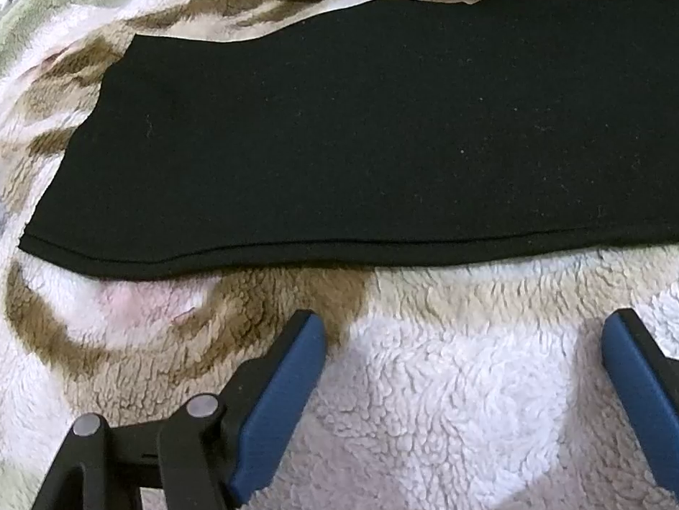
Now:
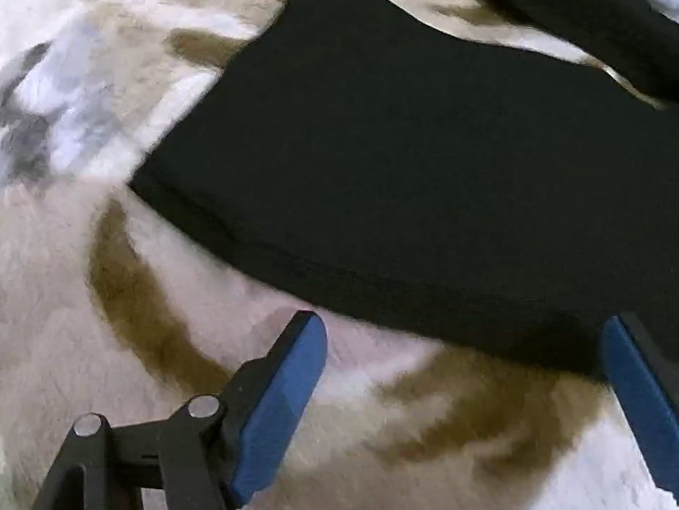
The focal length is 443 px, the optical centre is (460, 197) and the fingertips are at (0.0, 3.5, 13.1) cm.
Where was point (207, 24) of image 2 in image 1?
[55, 124]
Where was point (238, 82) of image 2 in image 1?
[80, 152]
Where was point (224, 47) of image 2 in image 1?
[66, 134]
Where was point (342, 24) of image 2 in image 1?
[151, 76]
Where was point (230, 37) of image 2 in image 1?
[71, 126]
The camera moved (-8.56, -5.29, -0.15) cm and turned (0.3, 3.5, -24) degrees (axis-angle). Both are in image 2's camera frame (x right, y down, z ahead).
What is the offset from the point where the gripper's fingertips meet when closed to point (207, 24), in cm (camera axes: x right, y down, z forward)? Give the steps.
Same point in image 1: (55, 124)
Lens distortion: too large to triangulate
Depth by eye: about 14.2 cm
Right of the camera: about -9.8 cm
Down from the camera: about -6.7 cm
Offset = (right, down, depth) - fingertips = (-9.8, -6.7, 14.2) - (0.0, 3.5, 13.1) = (-9.8, -10.2, 1.1) cm
Is that point where the fingertips would close? no
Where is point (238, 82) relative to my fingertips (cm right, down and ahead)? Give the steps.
Same point in image 1: (80, 152)
Lens distortion: too large to triangulate
Depth by eye: about 14.3 cm
Right of the camera: about -8.1 cm
Down from the camera: about -4.2 cm
Offset = (right, down, depth) - fingertips = (-8.1, -4.2, 14.3) - (0.0, 3.5, 13.1) = (-8.1, -7.7, 1.2) cm
Is that point where the fingertips would close? no
